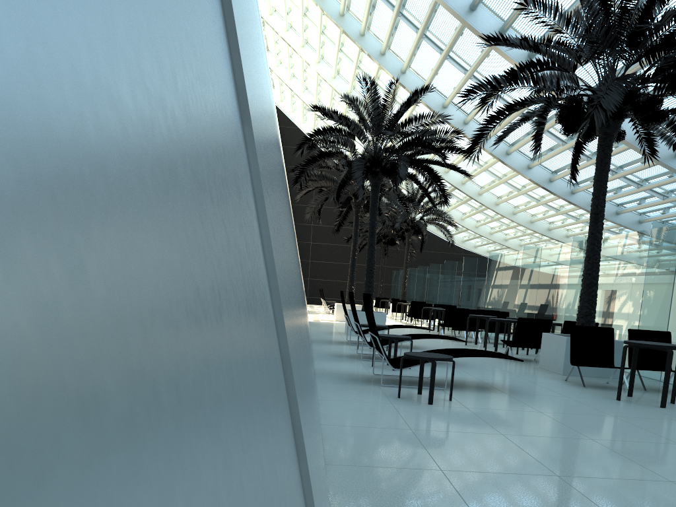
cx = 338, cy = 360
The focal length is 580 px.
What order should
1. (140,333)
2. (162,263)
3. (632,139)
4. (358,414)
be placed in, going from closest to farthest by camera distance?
(140,333) < (162,263) < (358,414) < (632,139)

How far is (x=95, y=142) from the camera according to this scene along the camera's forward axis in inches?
9.3

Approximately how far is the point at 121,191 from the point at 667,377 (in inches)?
314

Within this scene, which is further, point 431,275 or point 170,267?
point 431,275

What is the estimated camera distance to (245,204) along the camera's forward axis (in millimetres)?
960

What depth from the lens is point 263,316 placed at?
0.95 m

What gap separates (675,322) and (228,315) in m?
10.7

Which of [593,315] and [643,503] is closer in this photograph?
[643,503]

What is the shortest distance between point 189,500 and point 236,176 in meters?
0.68

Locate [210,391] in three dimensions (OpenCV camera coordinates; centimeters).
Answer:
(-9, 2, 40)

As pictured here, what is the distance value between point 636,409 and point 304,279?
3406cm

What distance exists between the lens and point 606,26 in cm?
821

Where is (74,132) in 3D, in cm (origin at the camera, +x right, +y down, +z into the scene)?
(-10, -9, 21)

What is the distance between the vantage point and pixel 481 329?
682 inches

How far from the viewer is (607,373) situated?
9.76 meters

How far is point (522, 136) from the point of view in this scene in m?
20.1

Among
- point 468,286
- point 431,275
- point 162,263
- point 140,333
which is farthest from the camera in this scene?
point 431,275

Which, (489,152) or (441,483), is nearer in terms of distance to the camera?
(441,483)

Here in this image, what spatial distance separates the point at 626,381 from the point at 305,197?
33.3 meters

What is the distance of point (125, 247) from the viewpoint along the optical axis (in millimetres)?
255

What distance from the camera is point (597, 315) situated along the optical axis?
1208cm

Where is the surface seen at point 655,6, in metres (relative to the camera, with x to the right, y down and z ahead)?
(5.17, -5.76, 9.36)

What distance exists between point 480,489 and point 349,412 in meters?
2.18
